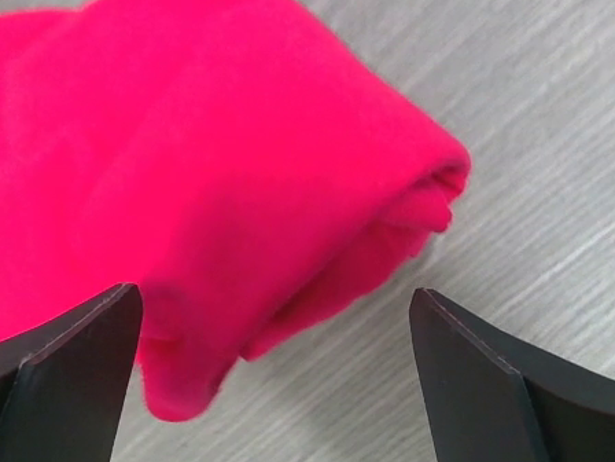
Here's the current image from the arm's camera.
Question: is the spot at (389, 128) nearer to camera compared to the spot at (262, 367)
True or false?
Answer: true

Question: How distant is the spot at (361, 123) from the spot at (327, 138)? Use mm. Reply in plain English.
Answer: I'd say 12mm.

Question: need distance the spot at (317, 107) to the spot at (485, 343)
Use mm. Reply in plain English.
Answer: roughly 106mm

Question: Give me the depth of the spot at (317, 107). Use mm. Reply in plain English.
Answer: I'd say 184mm.

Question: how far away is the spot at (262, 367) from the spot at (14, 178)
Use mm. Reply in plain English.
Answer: About 134mm apart.

